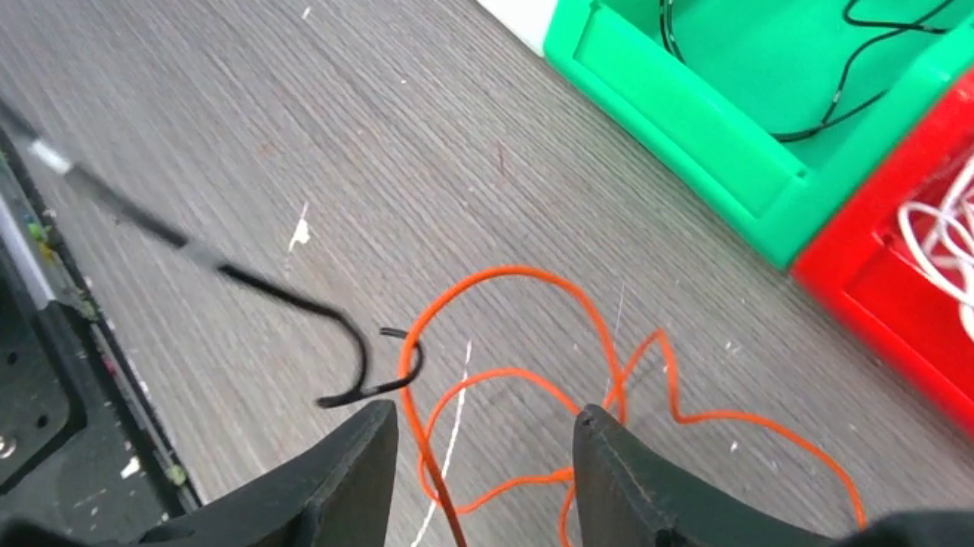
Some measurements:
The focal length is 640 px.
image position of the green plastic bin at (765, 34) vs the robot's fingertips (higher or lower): higher
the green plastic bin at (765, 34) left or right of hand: right
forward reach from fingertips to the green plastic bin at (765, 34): 7 inches
